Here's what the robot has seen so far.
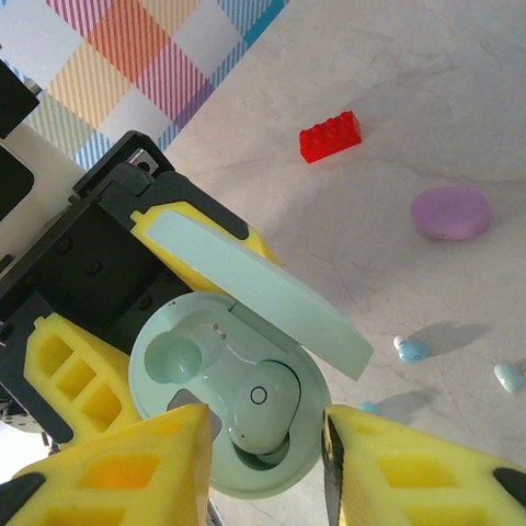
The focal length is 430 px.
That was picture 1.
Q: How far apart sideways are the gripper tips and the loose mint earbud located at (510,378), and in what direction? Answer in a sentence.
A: I'd say 6.6 inches right.
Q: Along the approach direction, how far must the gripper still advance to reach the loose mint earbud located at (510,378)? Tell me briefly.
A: The loose mint earbud located at (510,378): 6.3 inches.
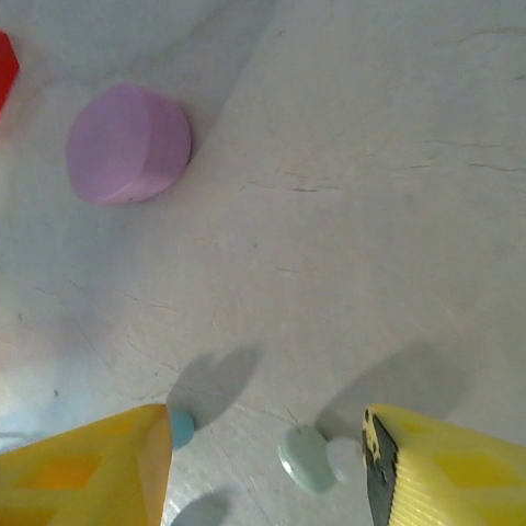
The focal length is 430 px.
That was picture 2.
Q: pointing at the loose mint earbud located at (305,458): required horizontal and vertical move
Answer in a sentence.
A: Jog 0.5 inches right and 1.6 inches down.
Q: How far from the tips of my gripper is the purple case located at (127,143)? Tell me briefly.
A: approx 4.4 inches
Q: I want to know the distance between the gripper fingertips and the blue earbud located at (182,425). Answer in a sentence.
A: The blue earbud located at (182,425) is 3.7 inches away.
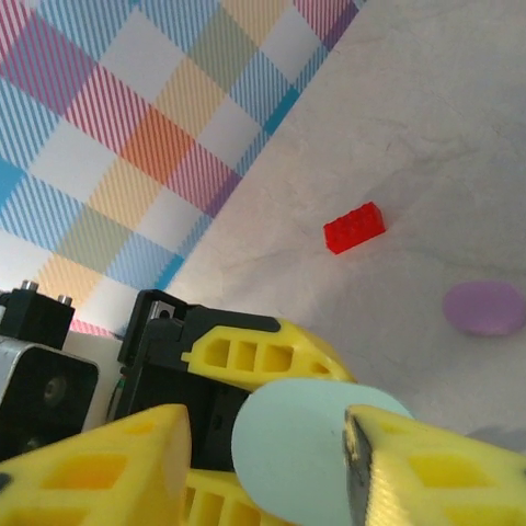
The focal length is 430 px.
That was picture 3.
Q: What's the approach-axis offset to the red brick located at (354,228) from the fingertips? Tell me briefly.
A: 14.3 inches along the approach axis.
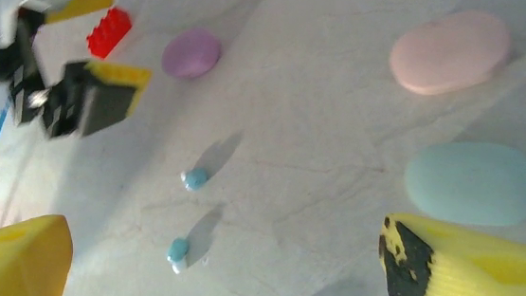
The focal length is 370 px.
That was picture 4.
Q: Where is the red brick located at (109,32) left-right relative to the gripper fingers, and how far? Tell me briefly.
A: Estimate: 5.5 inches left.
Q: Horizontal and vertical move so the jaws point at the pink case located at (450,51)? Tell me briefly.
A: 5.0 inches right and 0.1 inches up, then it's aligned.
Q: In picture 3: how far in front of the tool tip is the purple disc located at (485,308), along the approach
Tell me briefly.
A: 8.6 inches more.
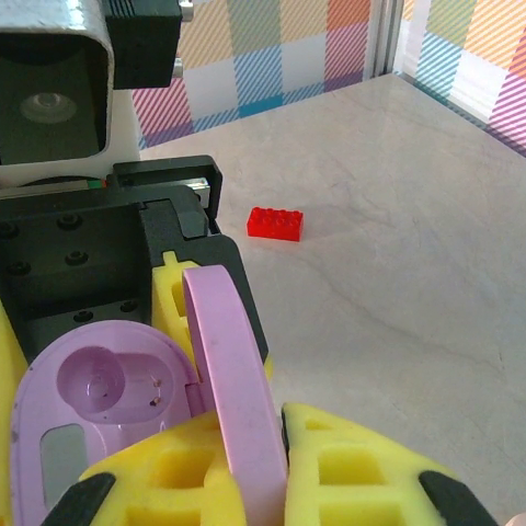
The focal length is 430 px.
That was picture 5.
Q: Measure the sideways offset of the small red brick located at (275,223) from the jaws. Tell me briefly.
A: Best guess: 0.6 inches right.
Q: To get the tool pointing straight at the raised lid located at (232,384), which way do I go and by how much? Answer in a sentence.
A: That's 0.2 inches left and 1.0 inches up.
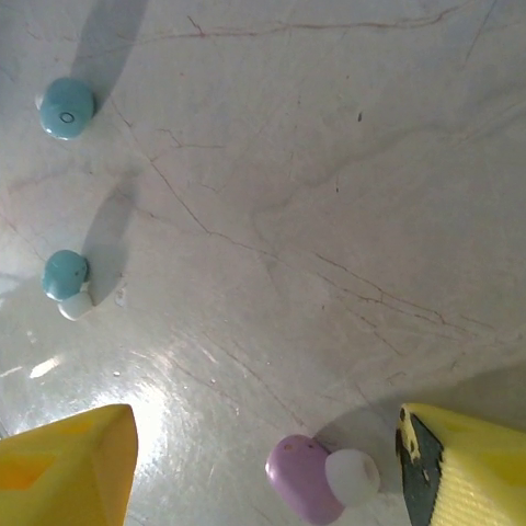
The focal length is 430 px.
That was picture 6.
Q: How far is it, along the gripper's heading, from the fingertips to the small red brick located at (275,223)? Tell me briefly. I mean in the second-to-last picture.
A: About 16.2 inches.
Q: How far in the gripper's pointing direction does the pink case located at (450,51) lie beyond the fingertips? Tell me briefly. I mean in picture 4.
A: 5.1 inches in the pointing direction.
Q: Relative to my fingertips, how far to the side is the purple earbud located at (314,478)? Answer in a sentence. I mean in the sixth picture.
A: I'd say 0.4 inches right.
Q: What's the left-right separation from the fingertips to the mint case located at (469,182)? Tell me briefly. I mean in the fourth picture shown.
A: Around 4.9 inches right.
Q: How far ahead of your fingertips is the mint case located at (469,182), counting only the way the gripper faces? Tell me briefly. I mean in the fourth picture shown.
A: Roughly 3.1 inches.
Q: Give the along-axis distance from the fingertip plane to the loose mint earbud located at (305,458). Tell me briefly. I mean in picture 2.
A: Approx. 1.0 inches.
